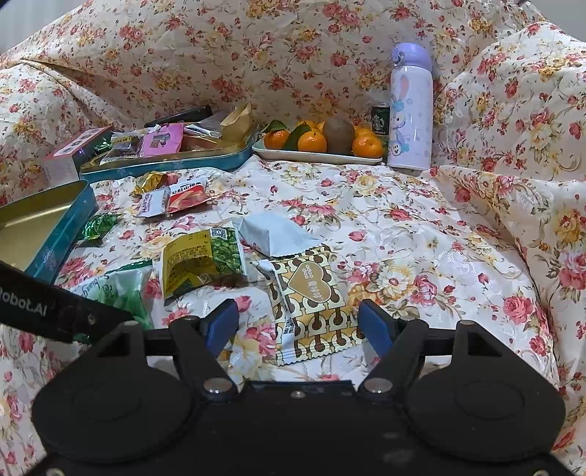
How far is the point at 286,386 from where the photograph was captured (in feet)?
0.185

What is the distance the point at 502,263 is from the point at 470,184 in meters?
0.091

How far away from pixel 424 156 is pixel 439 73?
15.1 centimetres

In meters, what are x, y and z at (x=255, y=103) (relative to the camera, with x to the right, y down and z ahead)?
(-0.083, -0.253, 0.453)

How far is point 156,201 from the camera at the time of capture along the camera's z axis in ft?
0.854

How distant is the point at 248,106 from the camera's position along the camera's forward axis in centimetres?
41.3

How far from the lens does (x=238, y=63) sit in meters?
0.391

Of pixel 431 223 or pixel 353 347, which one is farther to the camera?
pixel 431 223

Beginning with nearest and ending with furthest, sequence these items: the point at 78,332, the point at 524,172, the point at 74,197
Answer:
the point at 78,332 → the point at 524,172 → the point at 74,197

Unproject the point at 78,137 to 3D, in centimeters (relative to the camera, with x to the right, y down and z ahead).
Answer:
(-46.4, -21.6, 39.9)

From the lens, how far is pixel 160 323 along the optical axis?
0.497ft

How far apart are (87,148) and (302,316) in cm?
48.5

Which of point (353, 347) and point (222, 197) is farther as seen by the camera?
point (222, 197)

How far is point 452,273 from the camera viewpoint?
0.180 m

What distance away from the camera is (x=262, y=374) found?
12.7 cm

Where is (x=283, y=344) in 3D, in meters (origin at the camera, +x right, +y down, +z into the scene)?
(-0.009, 0.056, 0.139)

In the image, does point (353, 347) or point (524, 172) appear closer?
point (353, 347)

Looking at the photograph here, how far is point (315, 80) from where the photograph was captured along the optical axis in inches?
15.87

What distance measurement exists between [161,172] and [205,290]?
0.756 ft

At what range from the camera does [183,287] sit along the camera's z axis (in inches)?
6.69

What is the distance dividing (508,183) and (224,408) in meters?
0.240

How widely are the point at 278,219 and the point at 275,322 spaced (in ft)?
0.268

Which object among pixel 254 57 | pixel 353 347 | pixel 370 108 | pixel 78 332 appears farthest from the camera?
pixel 370 108
